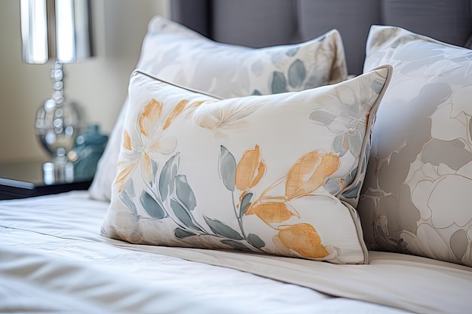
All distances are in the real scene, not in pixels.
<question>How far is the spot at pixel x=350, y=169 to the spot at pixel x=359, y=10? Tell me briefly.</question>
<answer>~0.77 m</answer>
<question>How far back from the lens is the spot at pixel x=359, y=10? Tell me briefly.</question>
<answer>It's roughly 2.43 m from the lens.</answer>
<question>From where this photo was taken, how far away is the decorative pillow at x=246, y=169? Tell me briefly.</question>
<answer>It's 1.79 m away.</answer>
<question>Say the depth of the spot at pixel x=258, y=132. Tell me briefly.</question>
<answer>It's roughly 1.81 m from the lens.</answer>
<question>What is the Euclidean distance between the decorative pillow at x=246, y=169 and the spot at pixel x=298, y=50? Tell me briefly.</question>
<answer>It's about 0.55 m.</answer>
